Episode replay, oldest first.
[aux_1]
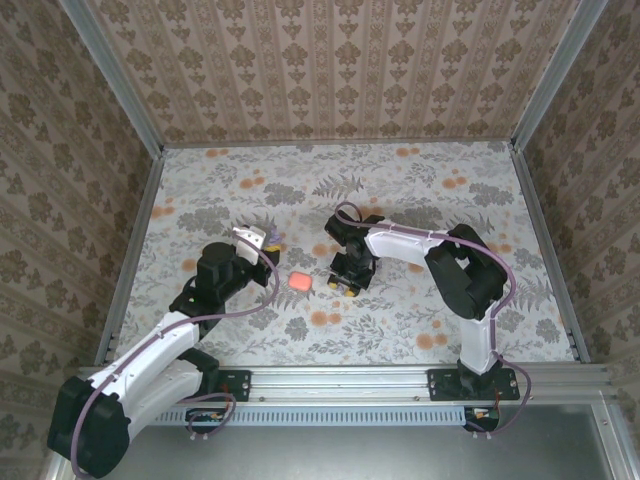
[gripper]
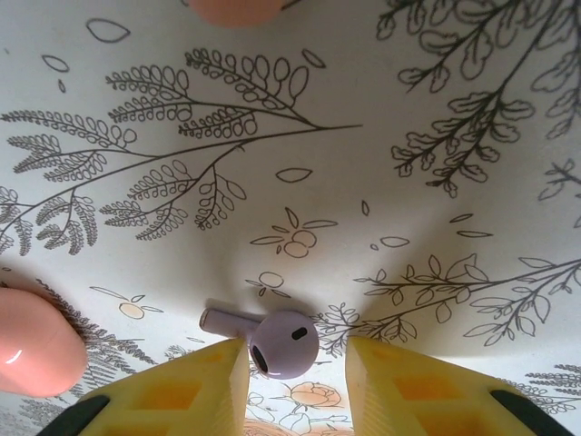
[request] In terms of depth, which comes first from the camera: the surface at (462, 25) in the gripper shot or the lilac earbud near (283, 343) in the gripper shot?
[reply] the surface at (462, 25) in the gripper shot
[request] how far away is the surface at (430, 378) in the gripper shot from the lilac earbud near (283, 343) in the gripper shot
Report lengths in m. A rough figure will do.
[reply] 0.03 m
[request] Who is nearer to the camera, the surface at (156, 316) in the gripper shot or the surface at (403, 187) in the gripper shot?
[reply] the surface at (403, 187) in the gripper shot
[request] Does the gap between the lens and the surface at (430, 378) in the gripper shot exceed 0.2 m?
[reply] no
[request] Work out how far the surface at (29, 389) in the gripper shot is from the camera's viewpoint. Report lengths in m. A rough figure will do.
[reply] 0.11 m
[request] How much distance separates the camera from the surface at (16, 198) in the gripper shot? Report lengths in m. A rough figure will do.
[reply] 0.09 m
